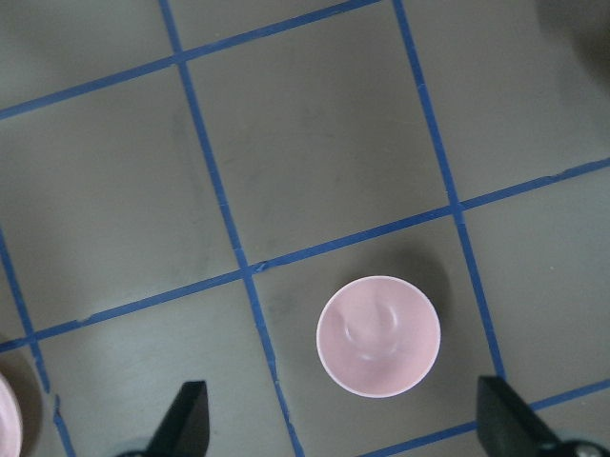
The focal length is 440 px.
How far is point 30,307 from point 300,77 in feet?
1.247

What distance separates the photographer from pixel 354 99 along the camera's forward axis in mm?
466

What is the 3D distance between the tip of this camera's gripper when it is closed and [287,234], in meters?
0.320

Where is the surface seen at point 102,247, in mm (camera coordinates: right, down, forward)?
(-218, 18, 473)

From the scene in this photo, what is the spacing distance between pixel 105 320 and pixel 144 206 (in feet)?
0.431

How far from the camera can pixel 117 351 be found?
0.480 metres

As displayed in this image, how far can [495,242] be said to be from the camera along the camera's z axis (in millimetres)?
477

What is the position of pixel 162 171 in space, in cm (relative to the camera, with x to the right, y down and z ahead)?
(-15.2, -6.2, 46.8)

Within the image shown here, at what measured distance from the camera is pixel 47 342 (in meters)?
0.478

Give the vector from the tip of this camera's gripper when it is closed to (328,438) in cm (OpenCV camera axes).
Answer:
(1.2, 17.3, 32.9)

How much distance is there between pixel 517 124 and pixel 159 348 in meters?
0.453

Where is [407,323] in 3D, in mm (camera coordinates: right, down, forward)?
(106, 98, 466)

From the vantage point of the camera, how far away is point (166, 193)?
0.470 m

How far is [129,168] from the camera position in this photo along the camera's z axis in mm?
468

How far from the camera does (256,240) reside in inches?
18.67

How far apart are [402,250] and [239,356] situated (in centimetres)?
21.1

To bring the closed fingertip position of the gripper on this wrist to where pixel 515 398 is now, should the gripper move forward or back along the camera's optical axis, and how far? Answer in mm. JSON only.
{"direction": "back", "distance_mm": 33}

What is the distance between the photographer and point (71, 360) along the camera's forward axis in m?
0.479

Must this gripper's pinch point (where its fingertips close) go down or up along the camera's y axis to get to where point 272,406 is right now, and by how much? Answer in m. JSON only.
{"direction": "down", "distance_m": 0.136}

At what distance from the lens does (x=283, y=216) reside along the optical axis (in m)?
0.473

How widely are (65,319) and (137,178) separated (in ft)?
0.565

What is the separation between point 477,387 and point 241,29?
46.1 centimetres
